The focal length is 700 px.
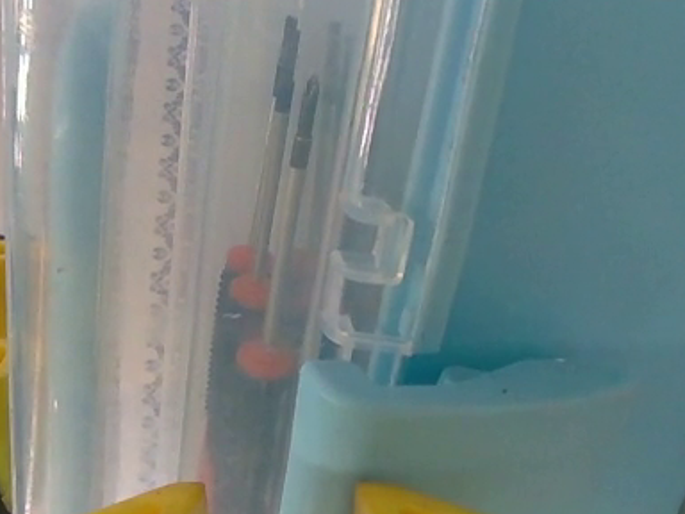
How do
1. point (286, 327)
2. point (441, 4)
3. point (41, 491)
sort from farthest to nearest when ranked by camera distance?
point (41, 491), point (286, 327), point (441, 4)

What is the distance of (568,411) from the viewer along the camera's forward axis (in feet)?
0.329

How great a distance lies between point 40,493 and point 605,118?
120 mm

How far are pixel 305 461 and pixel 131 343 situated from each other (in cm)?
4.4

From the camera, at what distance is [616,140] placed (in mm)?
100

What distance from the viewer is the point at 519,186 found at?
3.85 inches

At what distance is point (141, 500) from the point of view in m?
0.082

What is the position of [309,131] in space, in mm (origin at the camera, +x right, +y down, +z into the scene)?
(-5, -18, 100)

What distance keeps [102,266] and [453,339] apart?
0.193 ft

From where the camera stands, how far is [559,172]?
99 mm

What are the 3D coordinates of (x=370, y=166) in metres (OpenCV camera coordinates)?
(0.004, -0.012, 0.097)

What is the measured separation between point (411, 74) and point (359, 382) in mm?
41

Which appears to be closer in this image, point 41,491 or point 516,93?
point 516,93

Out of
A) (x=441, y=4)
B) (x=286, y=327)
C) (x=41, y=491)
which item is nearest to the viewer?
(x=441, y=4)

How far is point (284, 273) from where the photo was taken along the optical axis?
0.352ft

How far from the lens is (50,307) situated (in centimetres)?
11.7

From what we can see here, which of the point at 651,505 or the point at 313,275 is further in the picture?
the point at 651,505

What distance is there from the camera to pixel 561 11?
9.1 cm

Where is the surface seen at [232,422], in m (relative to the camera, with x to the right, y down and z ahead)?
(-0.018, 0.027, 0.116)

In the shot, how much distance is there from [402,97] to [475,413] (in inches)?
1.66

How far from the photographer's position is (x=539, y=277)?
104 mm

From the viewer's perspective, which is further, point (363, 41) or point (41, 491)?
point (41, 491)
